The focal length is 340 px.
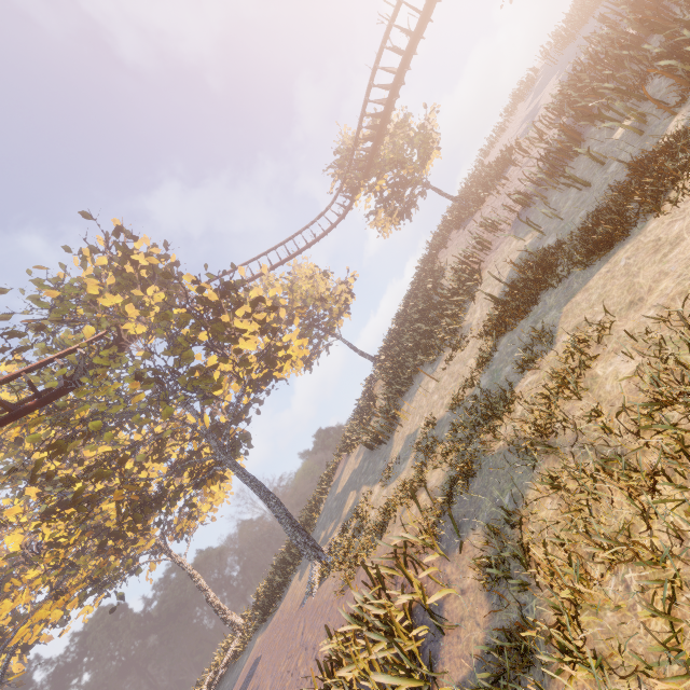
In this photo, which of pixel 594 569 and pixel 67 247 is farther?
pixel 67 247

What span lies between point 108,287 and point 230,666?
2552 centimetres

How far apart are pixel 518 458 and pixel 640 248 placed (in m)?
4.45

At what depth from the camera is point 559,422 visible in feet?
17.6

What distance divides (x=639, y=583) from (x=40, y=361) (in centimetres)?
1716

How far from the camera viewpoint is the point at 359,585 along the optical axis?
9.95 m

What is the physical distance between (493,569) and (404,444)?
374 inches

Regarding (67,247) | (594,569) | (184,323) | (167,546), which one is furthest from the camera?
(167,546)

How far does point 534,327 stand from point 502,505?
4.82 meters

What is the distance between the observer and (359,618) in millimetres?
7484

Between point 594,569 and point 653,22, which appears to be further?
point 653,22

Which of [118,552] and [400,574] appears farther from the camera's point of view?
[118,552]

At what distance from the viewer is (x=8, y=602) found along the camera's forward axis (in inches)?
803

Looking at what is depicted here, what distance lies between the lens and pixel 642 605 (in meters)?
2.81

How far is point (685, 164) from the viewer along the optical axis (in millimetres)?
6227

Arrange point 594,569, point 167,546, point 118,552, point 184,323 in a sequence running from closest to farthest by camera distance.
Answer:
point 594,569
point 184,323
point 118,552
point 167,546

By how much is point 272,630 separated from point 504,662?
1900 cm

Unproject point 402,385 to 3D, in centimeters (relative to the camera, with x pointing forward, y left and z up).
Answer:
(2061, -345, -242)

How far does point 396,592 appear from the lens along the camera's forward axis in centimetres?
679

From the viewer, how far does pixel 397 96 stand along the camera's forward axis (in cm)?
2172

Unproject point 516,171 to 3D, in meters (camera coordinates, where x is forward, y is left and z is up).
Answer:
(19.92, -9.93, 9.99)

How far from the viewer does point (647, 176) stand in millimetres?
7184

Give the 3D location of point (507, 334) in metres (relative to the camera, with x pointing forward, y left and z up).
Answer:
(10.23, -4.81, 0.30)
